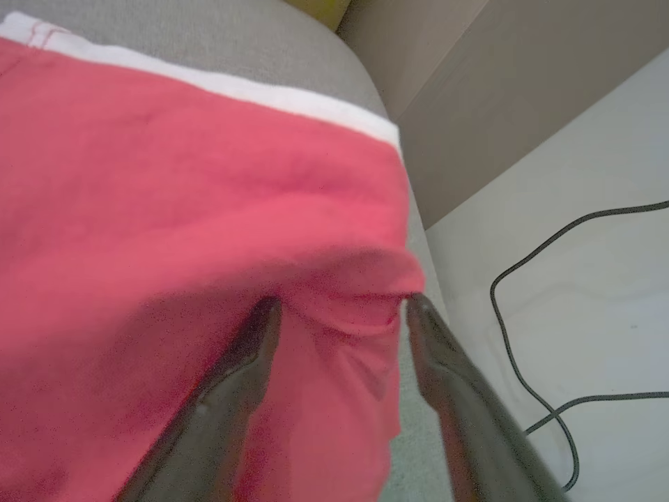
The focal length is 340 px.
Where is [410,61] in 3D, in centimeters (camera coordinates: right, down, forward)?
(7.3, -18.2, 34.3)

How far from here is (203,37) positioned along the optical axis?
0.821ft

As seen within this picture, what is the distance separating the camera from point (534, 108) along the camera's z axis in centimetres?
39.7

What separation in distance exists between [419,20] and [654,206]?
0.297m

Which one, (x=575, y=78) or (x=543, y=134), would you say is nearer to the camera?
(x=575, y=78)

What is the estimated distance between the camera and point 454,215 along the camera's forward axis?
1.837 feet

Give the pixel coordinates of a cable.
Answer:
[586, 219]

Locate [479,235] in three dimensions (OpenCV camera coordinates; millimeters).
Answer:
(218, -23, 518)

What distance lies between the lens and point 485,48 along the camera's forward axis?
313 mm

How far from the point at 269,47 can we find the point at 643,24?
0.348 metres

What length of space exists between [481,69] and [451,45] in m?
0.048

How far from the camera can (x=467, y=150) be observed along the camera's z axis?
17.20 inches

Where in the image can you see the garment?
(135, 210)

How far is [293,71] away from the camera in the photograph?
0.940 ft

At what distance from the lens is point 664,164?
13.54 inches

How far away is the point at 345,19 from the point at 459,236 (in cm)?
33.5

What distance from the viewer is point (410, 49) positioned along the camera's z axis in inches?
13.47

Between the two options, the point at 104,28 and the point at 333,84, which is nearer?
the point at 104,28

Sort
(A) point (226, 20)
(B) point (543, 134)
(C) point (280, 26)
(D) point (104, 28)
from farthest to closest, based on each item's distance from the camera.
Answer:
(B) point (543, 134) > (C) point (280, 26) > (A) point (226, 20) > (D) point (104, 28)
